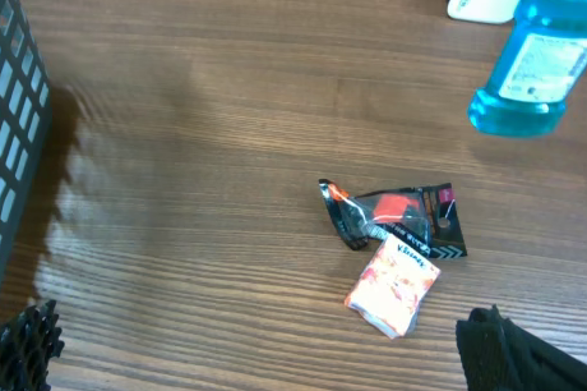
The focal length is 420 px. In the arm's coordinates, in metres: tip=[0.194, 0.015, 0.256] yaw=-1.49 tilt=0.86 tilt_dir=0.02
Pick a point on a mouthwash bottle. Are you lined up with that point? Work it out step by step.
Mouthwash bottle: pixel (576, 7)
Spot straight below the gripper: (232, 353)
Gap right in the image ~ 0.233 m
Gap up in the image ~ 0.226 m
Image right, in the arm's axes = (cos(yaw), sin(yaw)) = (cos(-1.49), sin(-1.49)) = (0.081, -0.997)
Image up, in the arm's axes = (-sin(yaw), cos(yaw)) = (0.997, 0.081)
Move = gap right * image right + gap up * image up = 0.233 * (0.081, -0.997) + 0.226 * (0.997, 0.081) = (0.244, -0.214) m
Target = tip + move = (0.194, 0.015) + (0.244, -0.214) = (0.438, -0.199) m
Length of the move = sqrt(0.244**2 + (-0.214)**2) = 0.325 m
Lined up (within 0.02 m)? 0.325 >= 0.02, so no
